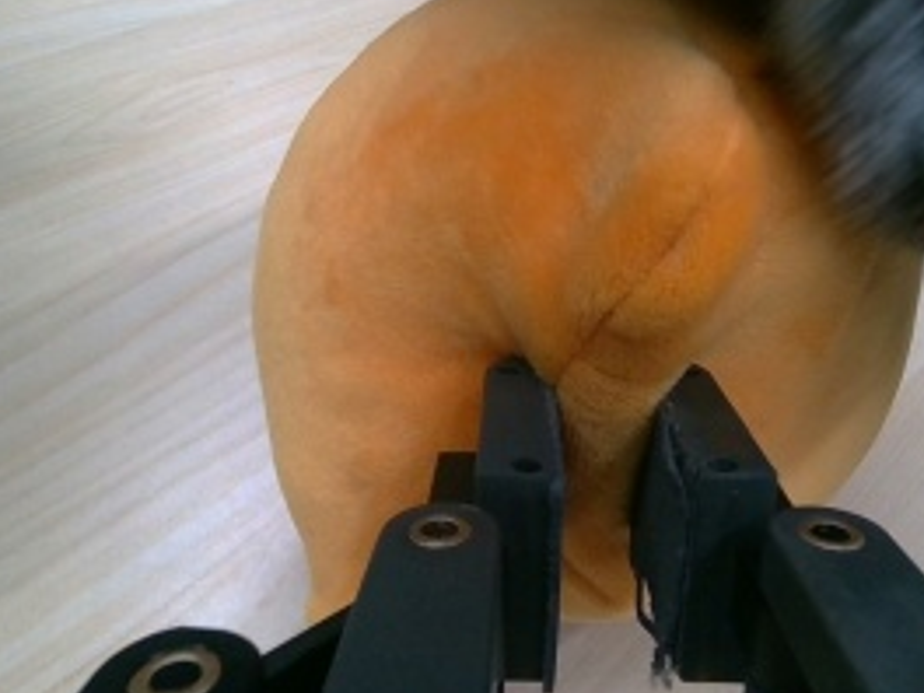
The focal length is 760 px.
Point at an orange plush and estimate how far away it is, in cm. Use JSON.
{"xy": [551, 204], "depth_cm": 8.6}
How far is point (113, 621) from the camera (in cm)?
16.5
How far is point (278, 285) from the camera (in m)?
0.110
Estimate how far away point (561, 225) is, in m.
0.086
